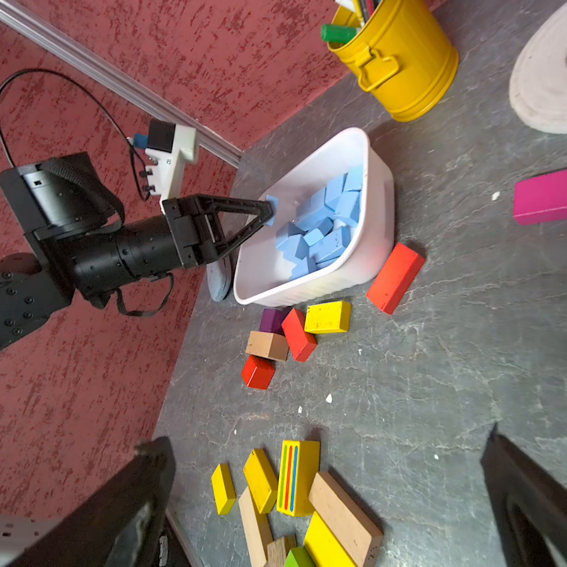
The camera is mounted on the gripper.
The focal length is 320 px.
the red block near (397, 274) left or right of hand = right
sideways move to the small blue block near (334, 187) = 0.4 inches right
axial distance tip to the small blue block near (334, 187) = 13.4 inches
forward fingertip travel left to the red block near (397, 274) = 8.2 inches
